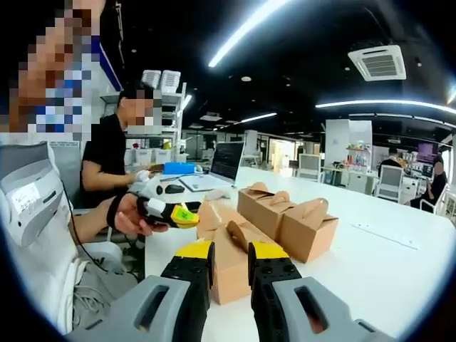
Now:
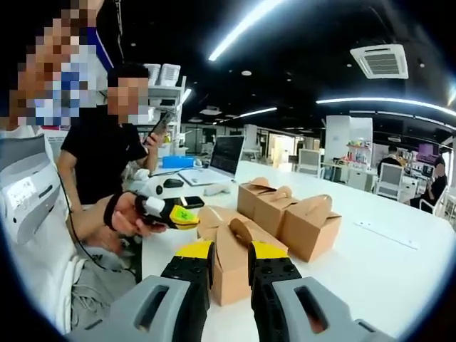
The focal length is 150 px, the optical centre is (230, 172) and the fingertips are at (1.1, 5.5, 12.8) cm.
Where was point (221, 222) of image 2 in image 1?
[219, 223]
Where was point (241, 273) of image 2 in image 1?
[241, 273]
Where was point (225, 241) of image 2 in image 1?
[221, 244]
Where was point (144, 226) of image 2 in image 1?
[147, 226]
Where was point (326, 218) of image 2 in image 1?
[322, 220]
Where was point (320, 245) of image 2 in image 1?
[316, 246]
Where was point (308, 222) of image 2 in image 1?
[305, 225]
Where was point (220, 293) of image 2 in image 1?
[219, 293]
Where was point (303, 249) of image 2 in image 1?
[301, 250]
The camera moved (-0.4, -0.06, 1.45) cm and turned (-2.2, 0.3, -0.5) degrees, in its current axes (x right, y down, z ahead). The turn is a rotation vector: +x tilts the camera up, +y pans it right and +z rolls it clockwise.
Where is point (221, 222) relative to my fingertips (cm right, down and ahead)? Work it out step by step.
Match in image 1: (219, 223)
Lens distortion: small
Without the rotation = (219, 223) rotated by (2.2, -0.3, 0.5) degrees = (218, 217)
Parallax in y = 217 - 222 = -5 px, too small to triangulate
Depth by eye ~ 23.5 cm
Right of the camera ~ -1.6 cm
Down from the camera ~ 8.2 cm
Offset = (right, down, depth) - fingertips = (-1.6, 8.2, 23.5) - (1.1, 5.5, 12.8) = (-2.7, 2.7, 10.7) cm
Is that point where the fingertips would close? no
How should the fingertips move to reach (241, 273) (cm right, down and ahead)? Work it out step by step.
Match in image 1: (241, 273)
Lens distortion: too large to triangulate
Depth by eye ~ 13.9 cm
Right of the camera ~ 1.2 cm
Down from the camera ~ 11.4 cm
Offset = (right, down, depth) - fingertips = (1.2, 11.4, 13.9) - (1.1, 5.5, 12.8) = (0.1, 5.9, 1.1) cm
Is that point where the fingertips would close? no
